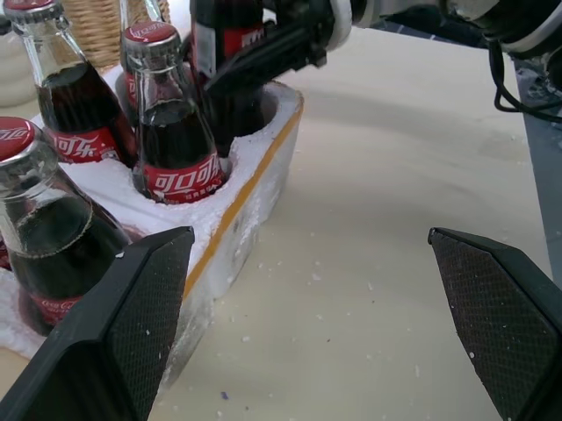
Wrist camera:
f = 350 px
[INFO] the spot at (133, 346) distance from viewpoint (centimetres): 6.4
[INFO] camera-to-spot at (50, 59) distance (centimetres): 19.7
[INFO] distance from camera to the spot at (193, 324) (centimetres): 24.5
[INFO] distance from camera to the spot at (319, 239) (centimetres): 31.0
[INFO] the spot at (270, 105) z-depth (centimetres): 28.6
